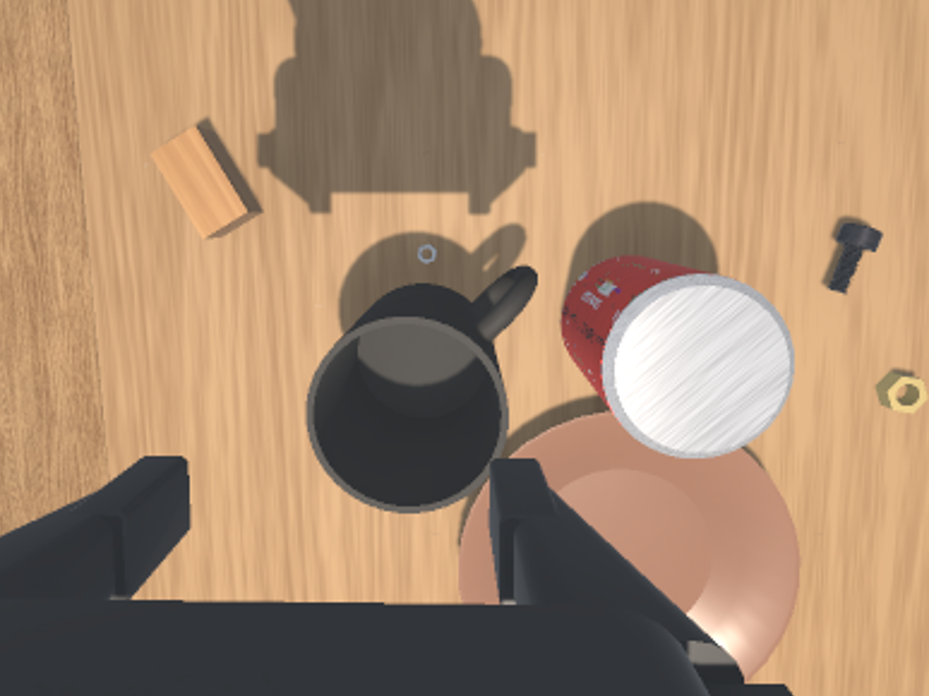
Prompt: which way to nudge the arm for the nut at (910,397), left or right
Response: right

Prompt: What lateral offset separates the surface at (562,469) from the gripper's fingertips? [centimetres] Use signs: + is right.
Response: 8.7

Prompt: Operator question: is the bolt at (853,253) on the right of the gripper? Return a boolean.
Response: True

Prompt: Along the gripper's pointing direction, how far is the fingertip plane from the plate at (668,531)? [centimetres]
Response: 22.7

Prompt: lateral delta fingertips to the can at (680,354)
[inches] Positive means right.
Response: 4.4

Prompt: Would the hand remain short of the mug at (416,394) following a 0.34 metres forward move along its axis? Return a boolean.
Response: False

